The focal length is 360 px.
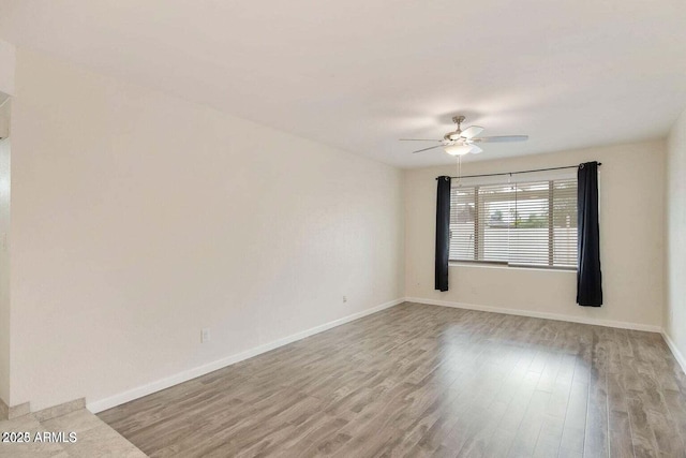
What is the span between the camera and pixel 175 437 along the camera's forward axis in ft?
7.77

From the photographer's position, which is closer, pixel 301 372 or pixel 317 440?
pixel 317 440

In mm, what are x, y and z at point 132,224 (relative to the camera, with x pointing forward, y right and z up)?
(2951, -1740, 35)

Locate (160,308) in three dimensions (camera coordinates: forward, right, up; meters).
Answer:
(3.13, -1.60, -0.69)

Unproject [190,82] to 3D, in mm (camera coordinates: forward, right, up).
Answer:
(2955, -1264, 1215)

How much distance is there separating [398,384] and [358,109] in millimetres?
2640

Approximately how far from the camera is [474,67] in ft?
8.70

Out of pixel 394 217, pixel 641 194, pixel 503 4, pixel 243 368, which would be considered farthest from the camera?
pixel 394 217

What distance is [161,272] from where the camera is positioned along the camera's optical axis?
124 inches

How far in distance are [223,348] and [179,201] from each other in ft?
5.05

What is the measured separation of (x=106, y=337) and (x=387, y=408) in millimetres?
2257

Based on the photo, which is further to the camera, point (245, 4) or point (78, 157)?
point (78, 157)

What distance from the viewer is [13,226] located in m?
2.37

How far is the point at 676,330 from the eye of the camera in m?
3.92

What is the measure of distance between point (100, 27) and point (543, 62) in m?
2.96

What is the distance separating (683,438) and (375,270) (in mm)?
4210

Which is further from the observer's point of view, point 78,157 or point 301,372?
point 301,372

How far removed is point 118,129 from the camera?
2.88m

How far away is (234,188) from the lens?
376cm

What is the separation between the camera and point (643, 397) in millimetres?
2949

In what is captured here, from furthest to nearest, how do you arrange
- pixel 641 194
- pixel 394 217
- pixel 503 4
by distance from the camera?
pixel 394 217 > pixel 641 194 > pixel 503 4

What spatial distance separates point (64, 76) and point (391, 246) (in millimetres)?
5189

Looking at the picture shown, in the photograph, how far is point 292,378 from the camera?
3336 mm
